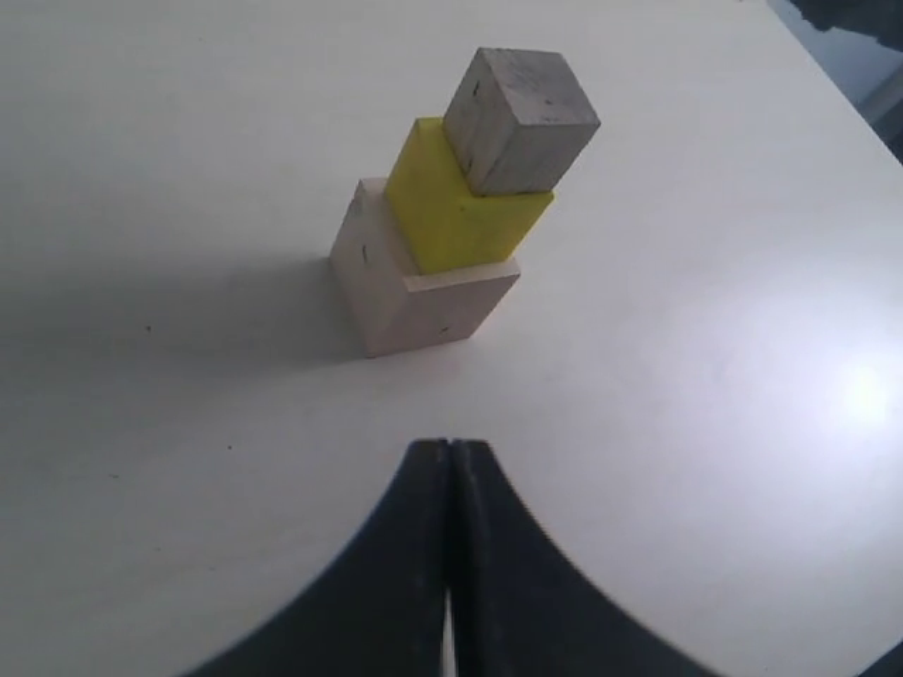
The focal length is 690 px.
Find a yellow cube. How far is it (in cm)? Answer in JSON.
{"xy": [453, 229], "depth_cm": 35.8}
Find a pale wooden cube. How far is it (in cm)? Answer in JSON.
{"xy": [405, 309], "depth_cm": 39.5}
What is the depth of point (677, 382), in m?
0.525
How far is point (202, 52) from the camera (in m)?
0.527
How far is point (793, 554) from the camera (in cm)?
47.9
